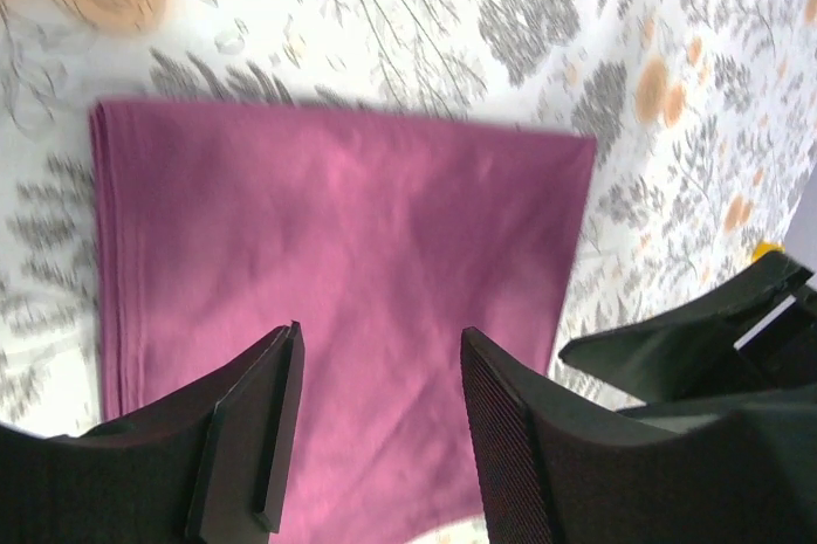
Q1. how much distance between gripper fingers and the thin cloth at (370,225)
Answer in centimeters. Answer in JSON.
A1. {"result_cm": 7.3}

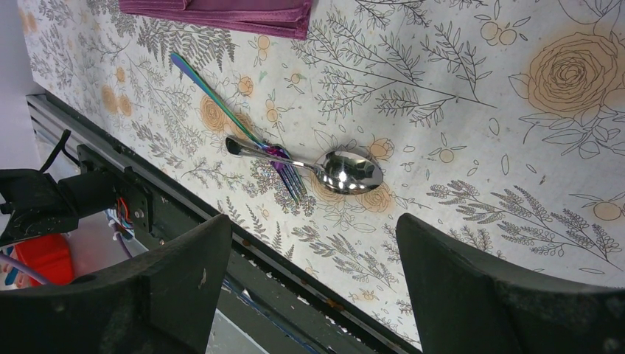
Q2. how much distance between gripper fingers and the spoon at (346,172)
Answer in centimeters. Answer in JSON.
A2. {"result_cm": 10.8}

